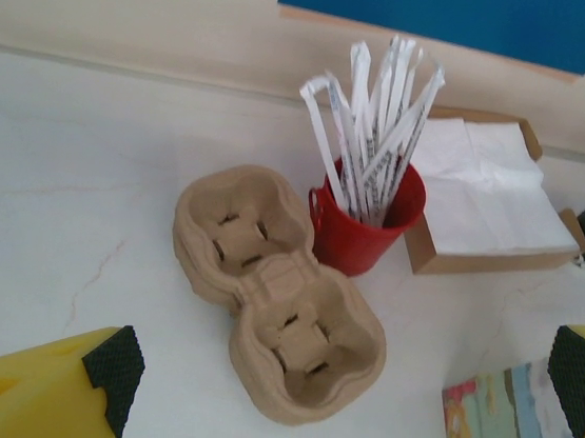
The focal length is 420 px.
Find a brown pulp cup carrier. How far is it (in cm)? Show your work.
Location: (277, 311)
Edges: (205, 177), (343, 406)
Size in the image = √((343 − 205)² + (406 − 177)²) = 267 px
Physical size ≈ 21.1 cm
Depth = focal length × physical size ÷ size in the image = 420 × 21.1 ÷ 267 = 33.2 cm
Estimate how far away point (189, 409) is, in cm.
34.7
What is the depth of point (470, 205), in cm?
49.2
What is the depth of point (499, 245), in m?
0.47
